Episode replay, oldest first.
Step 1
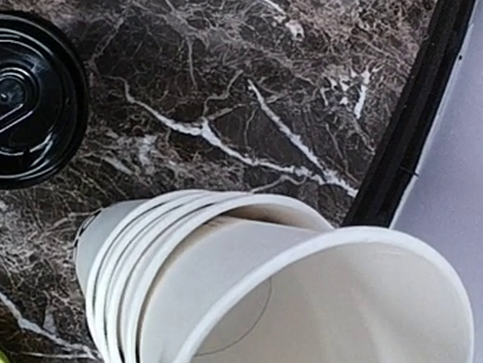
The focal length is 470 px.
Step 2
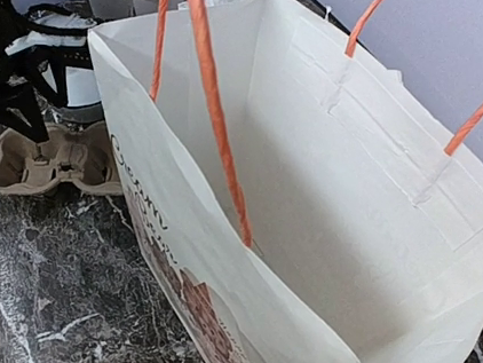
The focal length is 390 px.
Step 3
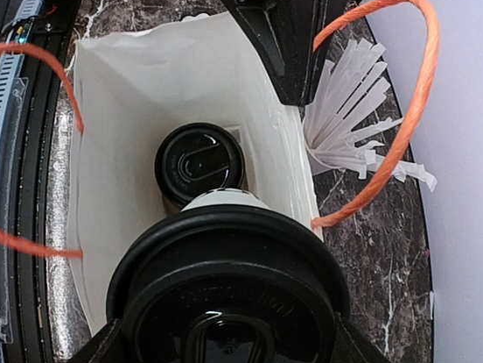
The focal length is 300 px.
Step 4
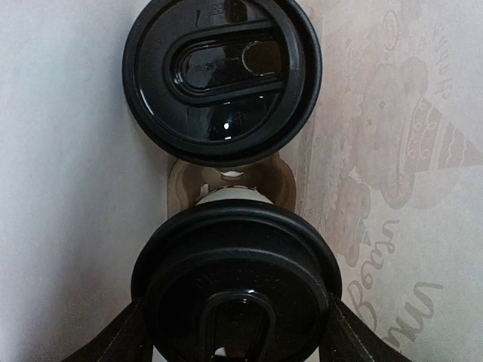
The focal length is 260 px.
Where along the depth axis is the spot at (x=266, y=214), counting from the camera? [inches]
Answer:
3.6
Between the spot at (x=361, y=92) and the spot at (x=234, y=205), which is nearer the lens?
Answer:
spot at (x=234, y=205)
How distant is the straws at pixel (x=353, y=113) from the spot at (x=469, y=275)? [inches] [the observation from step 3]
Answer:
17.8
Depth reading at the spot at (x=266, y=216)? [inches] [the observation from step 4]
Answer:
3.6
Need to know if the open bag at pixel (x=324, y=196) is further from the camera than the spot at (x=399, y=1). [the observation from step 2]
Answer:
nope
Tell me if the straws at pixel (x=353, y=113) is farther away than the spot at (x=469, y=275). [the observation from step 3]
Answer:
nope
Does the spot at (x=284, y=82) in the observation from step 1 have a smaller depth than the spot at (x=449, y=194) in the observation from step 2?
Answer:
nope
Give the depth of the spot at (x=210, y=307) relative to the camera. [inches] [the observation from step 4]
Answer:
3.2
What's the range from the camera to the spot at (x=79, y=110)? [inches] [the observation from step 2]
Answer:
17.8
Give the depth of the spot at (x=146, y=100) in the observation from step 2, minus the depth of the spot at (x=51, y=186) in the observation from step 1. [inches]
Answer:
-4.9
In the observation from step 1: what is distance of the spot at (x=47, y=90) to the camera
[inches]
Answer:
8.5
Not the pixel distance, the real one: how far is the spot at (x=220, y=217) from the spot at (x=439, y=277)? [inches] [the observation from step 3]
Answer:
26.3
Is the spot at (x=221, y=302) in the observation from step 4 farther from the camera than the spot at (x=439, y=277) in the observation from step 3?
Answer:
nope
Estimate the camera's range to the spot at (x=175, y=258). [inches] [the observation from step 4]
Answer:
3.2
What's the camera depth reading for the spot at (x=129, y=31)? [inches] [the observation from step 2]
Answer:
7.6
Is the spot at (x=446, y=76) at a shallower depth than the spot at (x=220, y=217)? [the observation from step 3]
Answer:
nope
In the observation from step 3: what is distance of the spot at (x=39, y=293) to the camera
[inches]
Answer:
12.7
